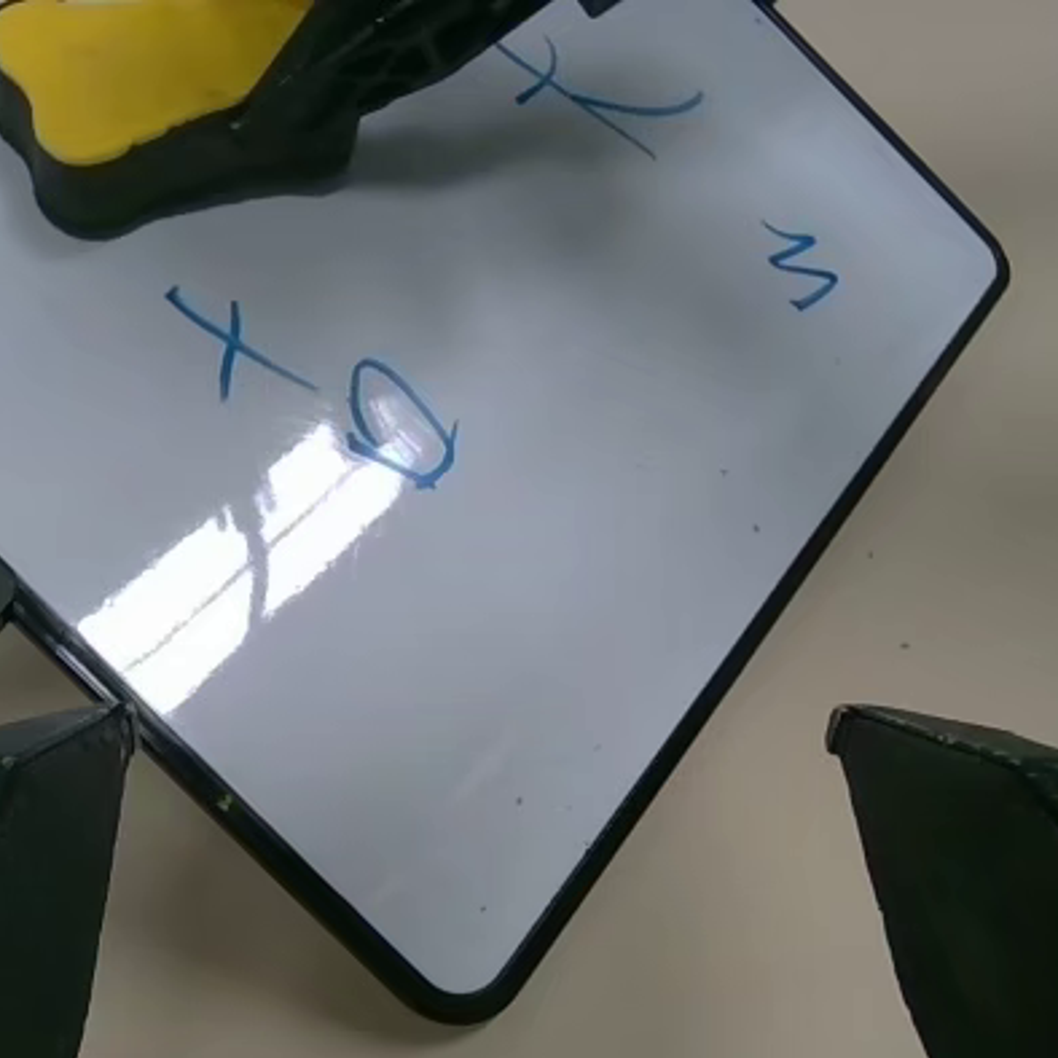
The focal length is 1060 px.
### Depth check: which is nearer the camera, the small blue squiggle at (361, 441) or the small blue drawing at (589, 106)?
A: the small blue drawing
B: the small blue squiggle
B

### How broad is the small blue squiggle at (361, 441)?
A: 0.038 metres
B: 0.024 metres
B

### How far back from the lens is the blue crossed curve at (229, 334)?
A: 0.361 metres
B: 0.197 metres
C: 0.059 metres
D: 0.108 metres
B

